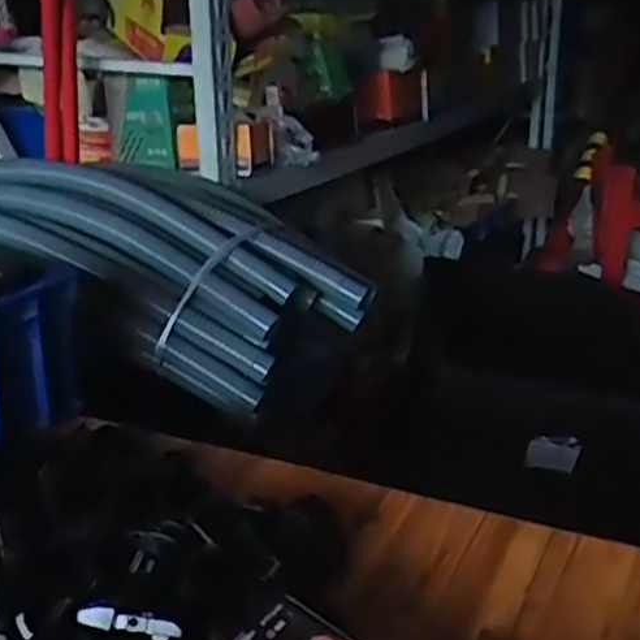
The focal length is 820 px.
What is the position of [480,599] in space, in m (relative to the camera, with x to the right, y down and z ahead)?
(0.097, 0.168, 0.488)

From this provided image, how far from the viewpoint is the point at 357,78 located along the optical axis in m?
1.392

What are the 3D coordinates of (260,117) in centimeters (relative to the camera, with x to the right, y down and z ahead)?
(-8.6, -29.7, 120.3)

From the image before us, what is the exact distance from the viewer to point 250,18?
116.3 cm

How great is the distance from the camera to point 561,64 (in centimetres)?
225.5

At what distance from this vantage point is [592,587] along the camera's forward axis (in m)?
0.501

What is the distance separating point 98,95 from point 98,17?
284 mm

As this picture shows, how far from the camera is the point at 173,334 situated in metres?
0.854

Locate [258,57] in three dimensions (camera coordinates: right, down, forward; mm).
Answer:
(-90, -384, 1201)

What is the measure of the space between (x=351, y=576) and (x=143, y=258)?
489 millimetres

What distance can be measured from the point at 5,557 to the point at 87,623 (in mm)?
62

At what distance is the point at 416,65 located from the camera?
1.477 metres

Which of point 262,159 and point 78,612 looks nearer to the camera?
point 78,612

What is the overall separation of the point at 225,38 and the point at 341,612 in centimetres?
78.6

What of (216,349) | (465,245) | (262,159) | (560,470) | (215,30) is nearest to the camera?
(216,349)

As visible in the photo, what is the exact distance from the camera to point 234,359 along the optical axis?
0.853 m

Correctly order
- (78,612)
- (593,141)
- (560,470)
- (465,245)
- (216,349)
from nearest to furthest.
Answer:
(78,612)
(216,349)
(560,470)
(465,245)
(593,141)

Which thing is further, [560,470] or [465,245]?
[465,245]

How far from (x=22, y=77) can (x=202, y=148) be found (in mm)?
346

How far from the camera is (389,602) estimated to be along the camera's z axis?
469mm

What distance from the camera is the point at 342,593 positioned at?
1.530 ft

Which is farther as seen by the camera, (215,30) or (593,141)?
(593,141)

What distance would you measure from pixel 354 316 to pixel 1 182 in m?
0.424
